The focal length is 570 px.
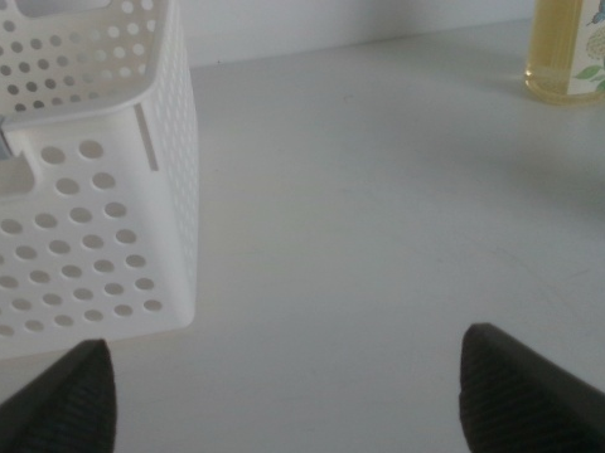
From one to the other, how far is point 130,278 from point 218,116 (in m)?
0.26

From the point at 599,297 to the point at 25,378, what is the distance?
287mm

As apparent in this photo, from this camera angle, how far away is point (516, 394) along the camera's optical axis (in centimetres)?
9.6

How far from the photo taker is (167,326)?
0.987 ft

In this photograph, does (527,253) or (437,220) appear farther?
(437,220)

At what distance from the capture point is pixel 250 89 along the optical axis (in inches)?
21.57

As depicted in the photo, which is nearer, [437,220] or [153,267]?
[153,267]

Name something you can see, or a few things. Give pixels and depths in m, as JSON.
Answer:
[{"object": "dustbin", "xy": [37, 215], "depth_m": 0.250}]

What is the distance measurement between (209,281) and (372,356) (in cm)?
10.8

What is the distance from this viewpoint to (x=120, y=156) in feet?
0.77

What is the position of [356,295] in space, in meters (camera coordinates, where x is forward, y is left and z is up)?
(0.305, -0.028, -0.037)

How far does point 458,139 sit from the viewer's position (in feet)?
1.40

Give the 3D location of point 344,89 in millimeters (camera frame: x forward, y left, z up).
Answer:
(521, -38, 124)

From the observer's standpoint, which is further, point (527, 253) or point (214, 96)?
point (214, 96)

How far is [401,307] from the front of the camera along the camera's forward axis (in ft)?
0.96

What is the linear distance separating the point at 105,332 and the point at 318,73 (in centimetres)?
35.3

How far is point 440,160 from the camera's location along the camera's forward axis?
0.40 m

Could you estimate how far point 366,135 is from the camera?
1.467 ft
